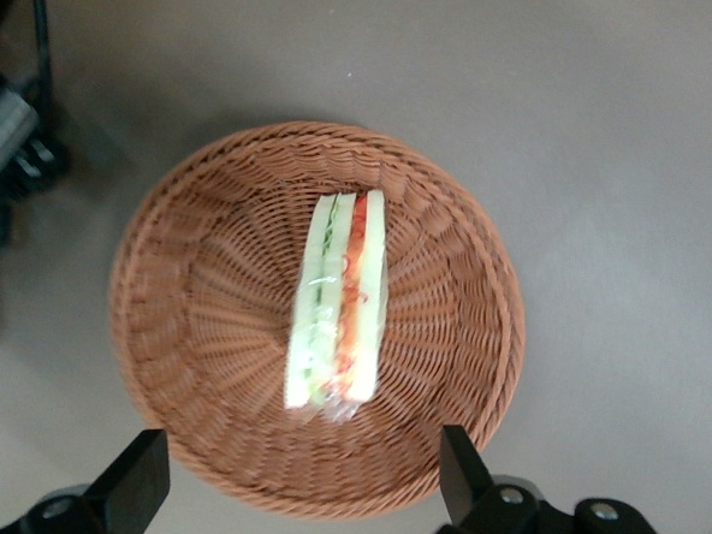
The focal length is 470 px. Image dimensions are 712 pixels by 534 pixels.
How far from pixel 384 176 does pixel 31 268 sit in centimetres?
31.0

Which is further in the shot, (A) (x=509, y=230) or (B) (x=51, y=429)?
(B) (x=51, y=429)

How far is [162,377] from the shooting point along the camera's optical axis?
1.201 feet

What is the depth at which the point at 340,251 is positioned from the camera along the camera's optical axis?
293 mm

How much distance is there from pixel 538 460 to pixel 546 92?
29.3cm

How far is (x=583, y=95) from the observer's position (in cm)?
32.3

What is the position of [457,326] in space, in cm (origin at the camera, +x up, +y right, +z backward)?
(-4.6, 7.8, -35.7)

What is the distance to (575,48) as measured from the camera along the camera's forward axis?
0.317m

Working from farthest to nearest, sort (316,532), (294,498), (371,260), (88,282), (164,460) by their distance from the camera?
(316,532), (88,282), (294,498), (371,260), (164,460)

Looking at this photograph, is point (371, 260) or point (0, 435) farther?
point (0, 435)

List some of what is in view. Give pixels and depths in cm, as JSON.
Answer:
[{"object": "sandwich", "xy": [338, 301], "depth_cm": 27.2}, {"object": "basket", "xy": [209, 343], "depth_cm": 38.0}]

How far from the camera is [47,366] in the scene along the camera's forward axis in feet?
1.367

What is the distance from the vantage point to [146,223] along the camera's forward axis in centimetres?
31.8

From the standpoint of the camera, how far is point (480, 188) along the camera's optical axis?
13.52 inches

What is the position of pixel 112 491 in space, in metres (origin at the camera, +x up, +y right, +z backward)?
(-0.053, -0.058, -0.110)

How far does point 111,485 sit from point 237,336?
0.265 metres

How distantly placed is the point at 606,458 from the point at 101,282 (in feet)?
1.465

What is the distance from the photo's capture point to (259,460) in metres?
0.376
